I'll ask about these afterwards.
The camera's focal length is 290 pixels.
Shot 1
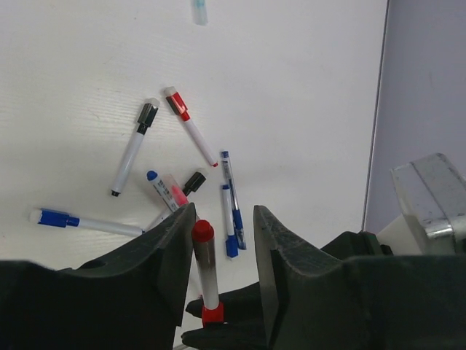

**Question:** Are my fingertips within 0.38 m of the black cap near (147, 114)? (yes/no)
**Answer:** Yes

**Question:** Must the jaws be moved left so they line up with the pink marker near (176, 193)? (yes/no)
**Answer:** Yes

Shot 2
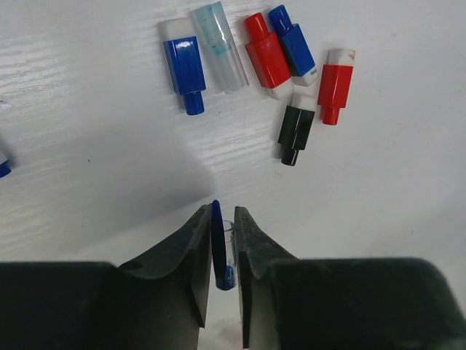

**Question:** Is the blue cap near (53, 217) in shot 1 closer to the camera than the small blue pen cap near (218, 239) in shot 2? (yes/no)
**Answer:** No

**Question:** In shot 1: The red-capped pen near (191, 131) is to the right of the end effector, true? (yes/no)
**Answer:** No

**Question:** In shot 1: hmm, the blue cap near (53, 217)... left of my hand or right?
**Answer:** Left

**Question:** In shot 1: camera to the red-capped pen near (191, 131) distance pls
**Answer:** 0.342 m

